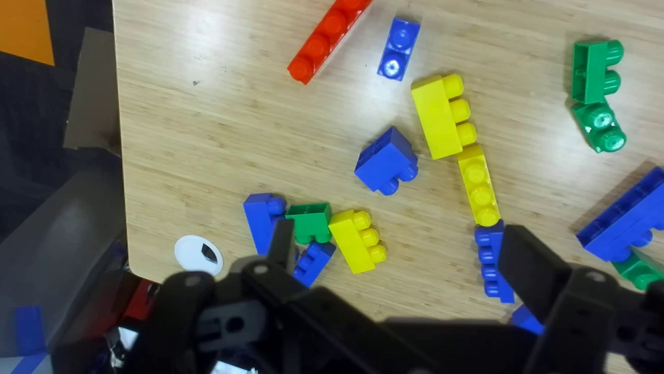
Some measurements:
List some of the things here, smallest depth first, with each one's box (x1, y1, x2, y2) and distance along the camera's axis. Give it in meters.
- blue toy block: [377, 18, 421, 81]; 0.408 m
- green toy block: [571, 40, 624, 104]; 0.411 m
- green toy block: [572, 101, 627, 153]; 0.425 m
- red toy block: [287, 0, 372, 85]; 0.425 m
- yellow toy block: [457, 145, 501, 227]; 0.460 m
- yellow toy block: [411, 74, 477, 159]; 0.462 m
- blue toy block: [355, 126, 419, 195]; 0.468 m
- blue toy block: [576, 167, 664, 262]; 0.473 m
- green toy block: [612, 249, 664, 290]; 0.487 m
- yellow toy block: [329, 209, 386, 274]; 0.575 m
- green toy block: [285, 203, 331, 245]; 0.580 m
- blue toy block: [243, 193, 286, 256]; 0.597 m
- blue toy block: [294, 242, 336, 287]; 0.624 m
- blue toy block: [15, 305, 46, 356]; 0.996 m

